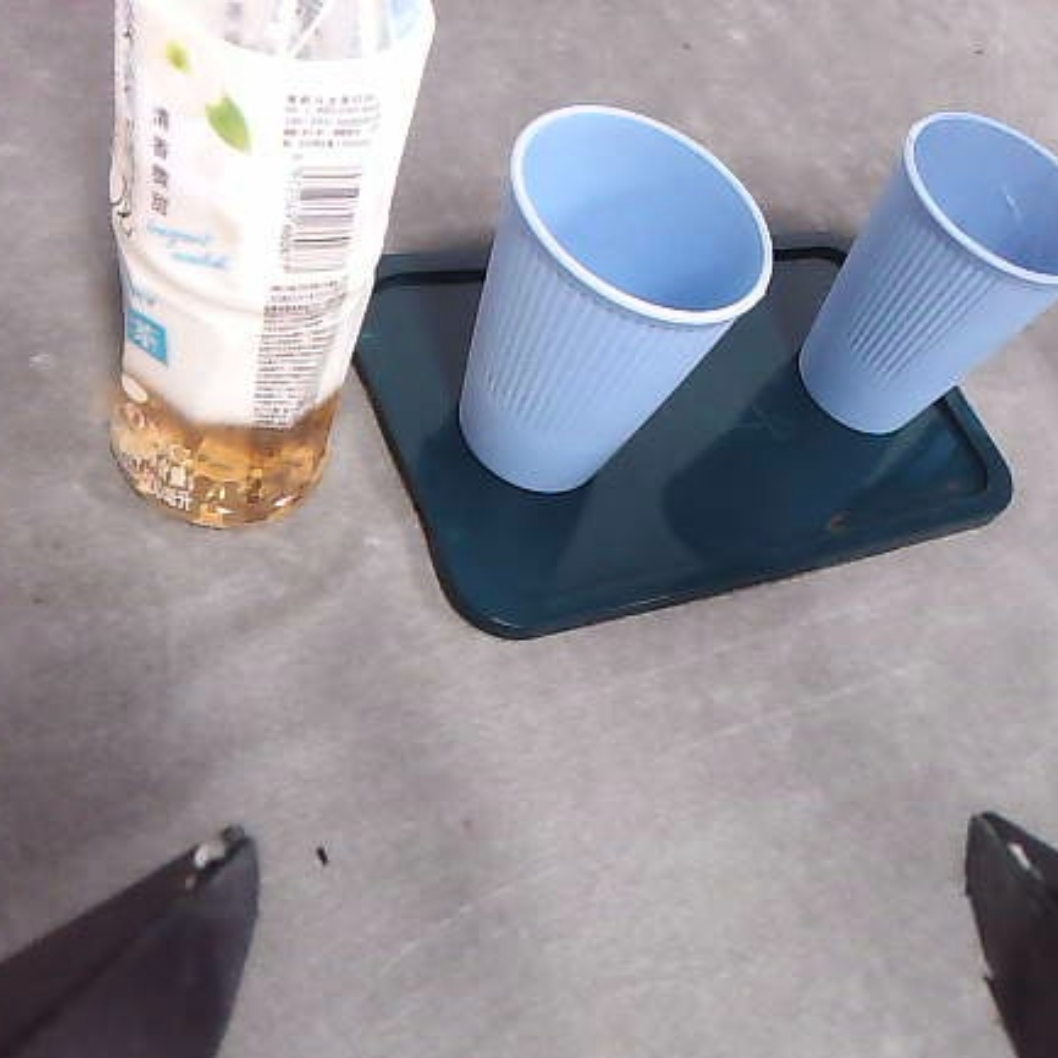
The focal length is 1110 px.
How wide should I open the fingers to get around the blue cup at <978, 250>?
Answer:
6.9 centimeters
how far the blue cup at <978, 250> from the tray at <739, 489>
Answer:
11.9 centimeters
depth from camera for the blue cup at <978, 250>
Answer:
38.2 centimeters
